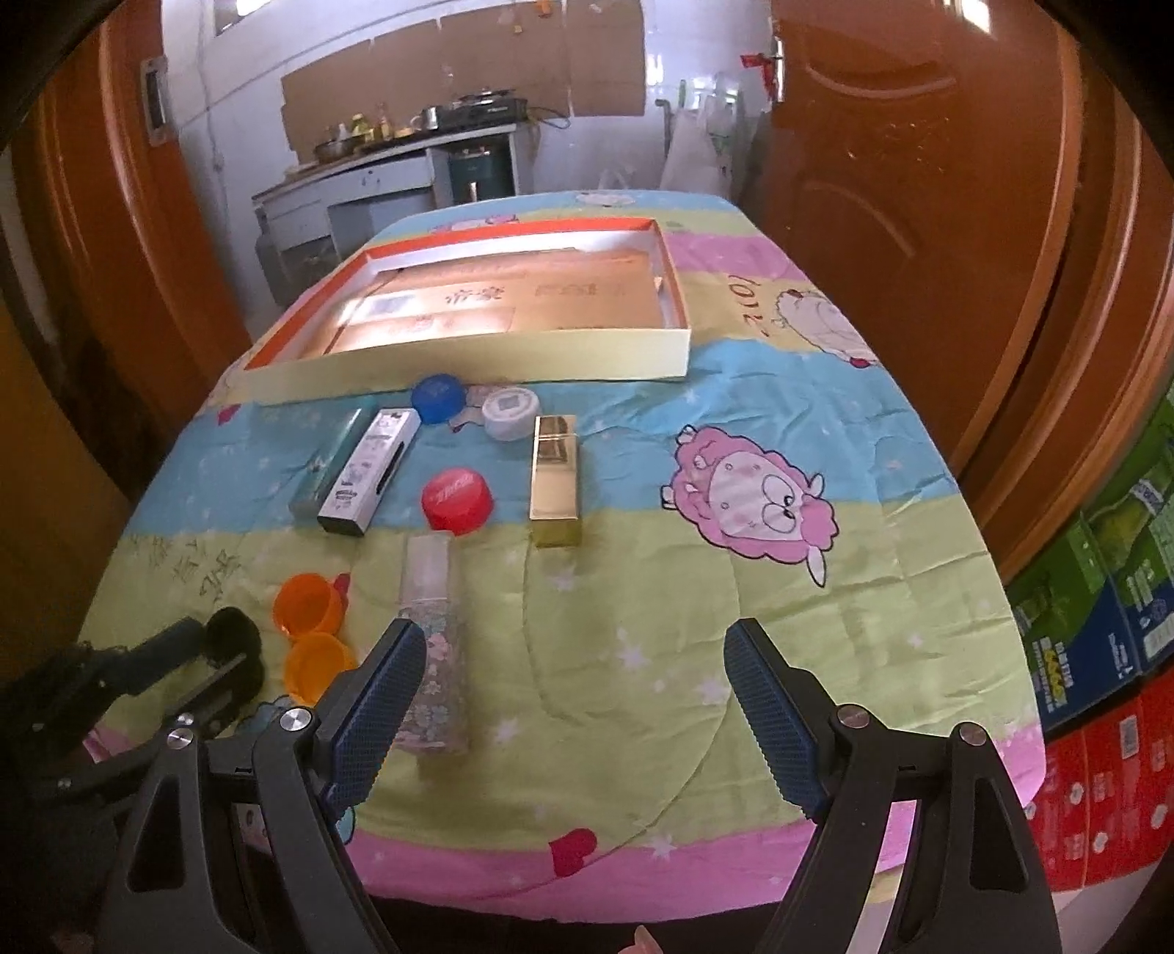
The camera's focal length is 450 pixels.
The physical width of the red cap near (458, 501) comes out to 2.9 cm.
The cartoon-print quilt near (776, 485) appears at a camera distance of 19.3 cm.
